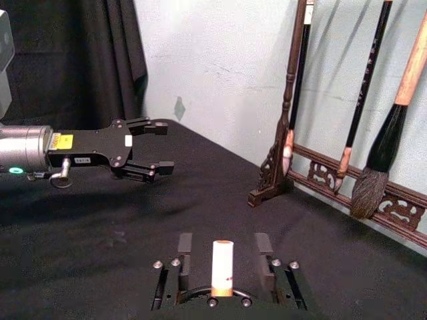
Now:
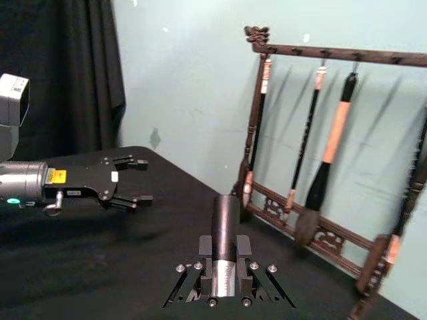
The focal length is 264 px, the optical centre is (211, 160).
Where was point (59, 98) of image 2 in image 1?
[79, 72]
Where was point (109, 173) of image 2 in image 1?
[122, 137]
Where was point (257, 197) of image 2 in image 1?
[299, 162]
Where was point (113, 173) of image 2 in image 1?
[126, 136]
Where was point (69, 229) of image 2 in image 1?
[88, 203]
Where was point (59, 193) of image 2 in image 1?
[66, 160]
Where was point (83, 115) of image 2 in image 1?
[105, 89]
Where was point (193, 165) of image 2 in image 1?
[221, 134]
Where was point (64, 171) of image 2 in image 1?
[70, 136]
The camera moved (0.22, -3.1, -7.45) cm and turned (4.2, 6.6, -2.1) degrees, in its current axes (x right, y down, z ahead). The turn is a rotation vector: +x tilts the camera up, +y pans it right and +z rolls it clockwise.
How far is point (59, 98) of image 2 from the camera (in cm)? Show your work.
In image 1: (79, 72)
Lens distortion: small
Without the rotation = (79, 72) rotated by (-4.2, -6.6, 2.1) degrees = (45, 82)
Parallax in y = 82 - 98 = -16 px
Pixels from centre = 82 - 160 = -78 px
Depth = (focal length * move down - pixels from centre * move ahead) / parallax = (264 * (-3.1) - (-78) * (-7.45)) / (-16) = (-818.4 - 581.1) / (-16) = -1399.5 / (-16) = 87.5 cm
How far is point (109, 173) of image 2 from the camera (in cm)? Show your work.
In image 1: (122, 137)
Lens distortion: small
Without the rotation = (122, 137) rotated by (-4.2, -6.6, 2.1) degrees = (88, 152)
Parallax in x = 88 - 109 = -21 px
Pixels from centre = 88 - 211 = -123 px
Depth = (focal length * move right - pixels from centre * move ahead) / parallax = (264 * 0.22 - (-123) * (-7.45)) / (-21) = (58.08 - 916.35) / (-21) = -858.27 / (-21) = 40.9 cm
